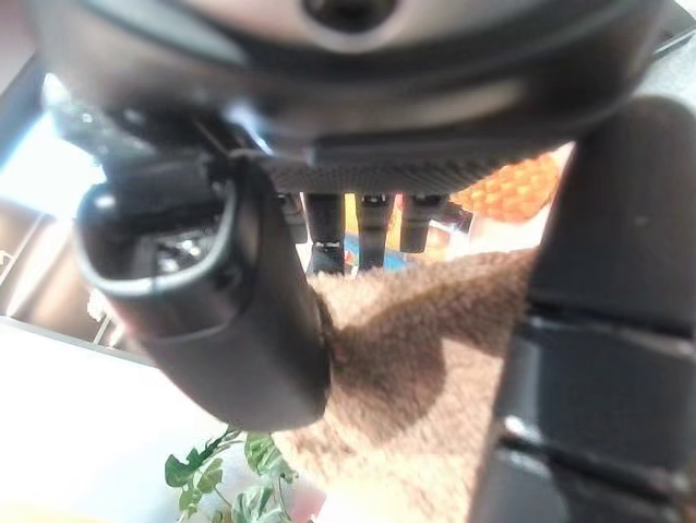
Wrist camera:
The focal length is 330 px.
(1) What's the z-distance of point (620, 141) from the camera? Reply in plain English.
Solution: In camera coordinates, point (620, 141) has a depth of 5.1 cm.
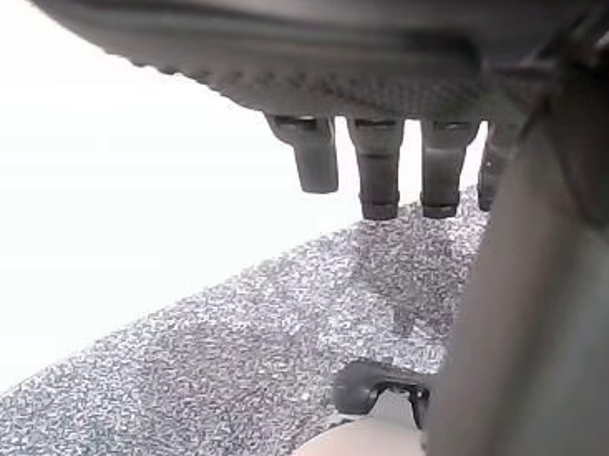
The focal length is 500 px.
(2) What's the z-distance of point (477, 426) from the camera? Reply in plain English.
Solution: In camera coordinates, point (477, 426) has a depth of 8.6 cm.
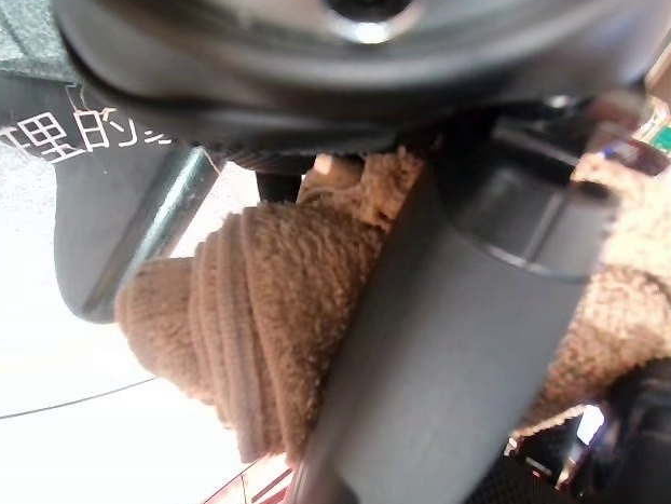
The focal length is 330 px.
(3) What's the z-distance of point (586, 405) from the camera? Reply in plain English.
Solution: In camera coordinates, point (586, 405) has a depth of 7.4 cm.
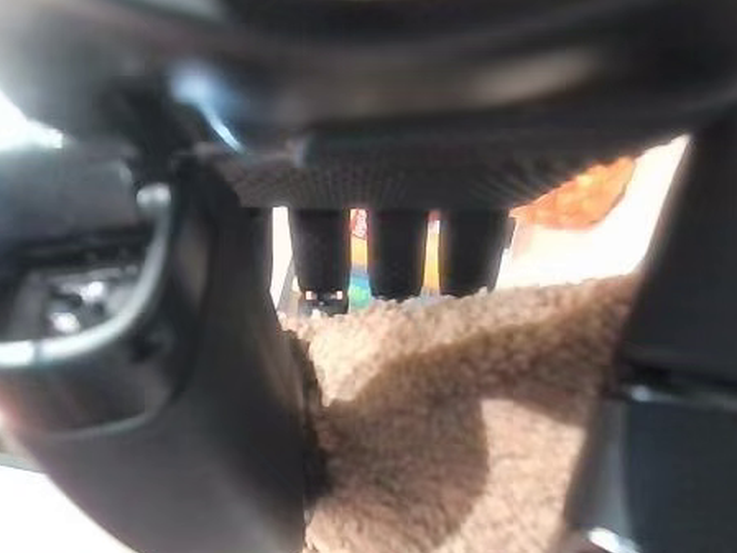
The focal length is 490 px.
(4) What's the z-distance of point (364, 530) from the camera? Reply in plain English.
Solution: In camera coordinates, point (364, 530) has a depth of 7.8 cm.
